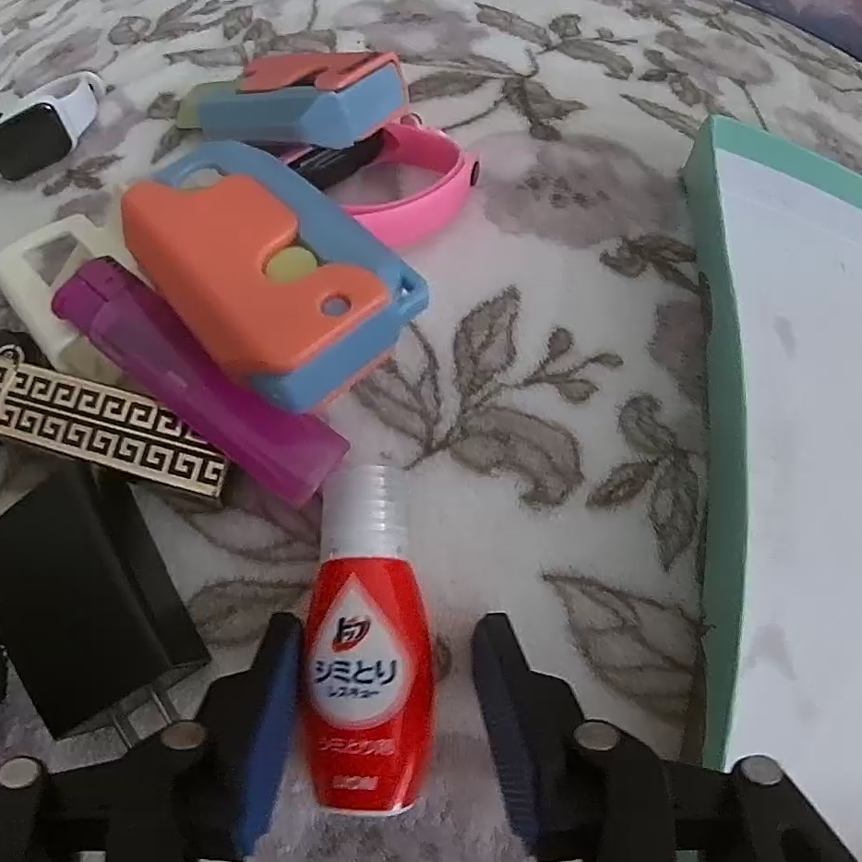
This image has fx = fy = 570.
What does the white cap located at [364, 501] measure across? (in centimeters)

1.8 centimeters.

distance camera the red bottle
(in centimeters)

10.8 centimeters.

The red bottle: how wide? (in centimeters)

2.5 centimeters.

